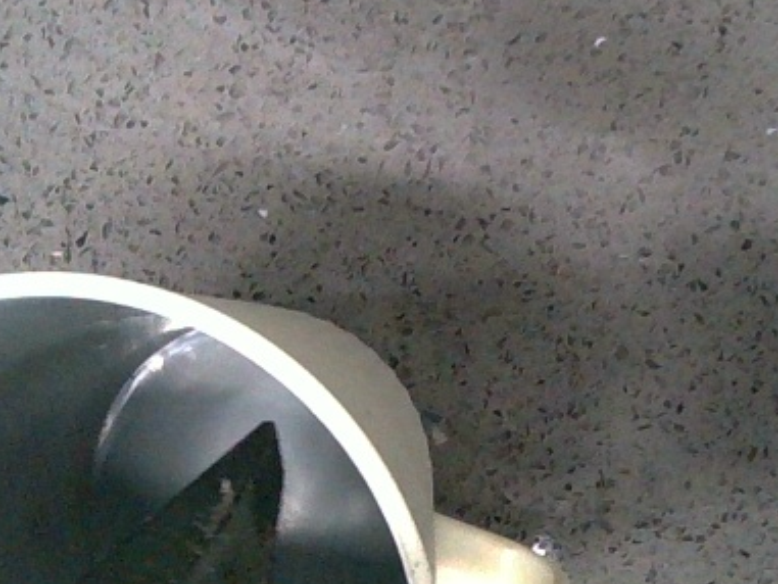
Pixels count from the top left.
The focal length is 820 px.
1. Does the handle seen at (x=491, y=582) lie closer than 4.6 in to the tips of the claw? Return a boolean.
true
